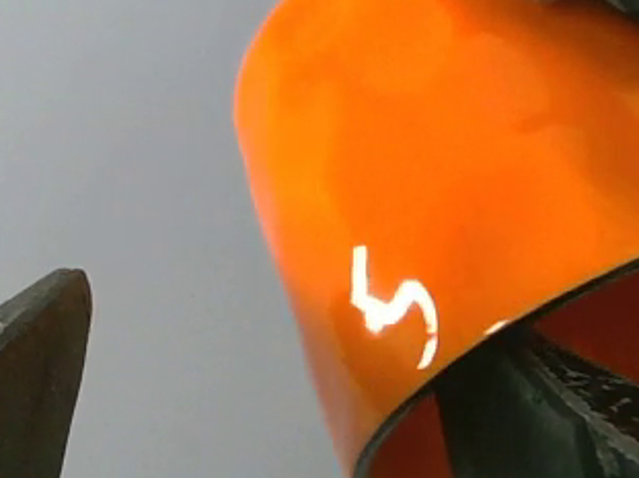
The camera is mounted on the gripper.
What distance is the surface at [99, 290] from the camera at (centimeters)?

66.5 centimeters

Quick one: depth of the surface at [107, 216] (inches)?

26.3 inches

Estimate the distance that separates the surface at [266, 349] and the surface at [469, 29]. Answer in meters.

0.611 meters

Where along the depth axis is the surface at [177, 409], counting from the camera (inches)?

27.0 inches

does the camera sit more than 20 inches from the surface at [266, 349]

yes

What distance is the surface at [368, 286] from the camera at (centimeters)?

11.4 centimeters

